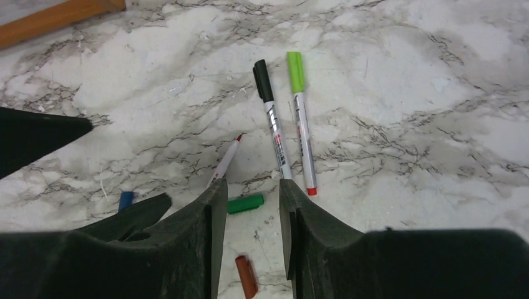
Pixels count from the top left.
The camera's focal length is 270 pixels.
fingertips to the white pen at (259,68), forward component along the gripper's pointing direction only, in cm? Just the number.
15.0
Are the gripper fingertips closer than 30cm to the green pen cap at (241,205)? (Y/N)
Y
